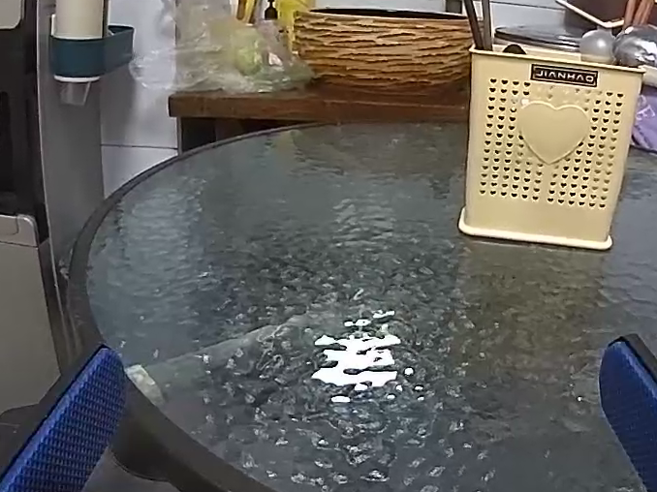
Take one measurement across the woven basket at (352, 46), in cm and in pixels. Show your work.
Actual size ≈ 13.8 cm
Edge pixels: (382, 11), (382, 88)
Size in the image = 88 - 11 = 77 px
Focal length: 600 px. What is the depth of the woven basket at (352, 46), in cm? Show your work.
Distance = focal length × actual size / size in the image = 600 × 13.8 / 77 = 107.5 cm
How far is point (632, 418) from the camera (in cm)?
8.9
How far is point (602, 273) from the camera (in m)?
0.438
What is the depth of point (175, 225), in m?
0.490
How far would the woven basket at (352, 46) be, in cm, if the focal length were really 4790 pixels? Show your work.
Distance = focal length × actual size / size in the image = 4790 × 13.8 / 77 = 858.5 cm
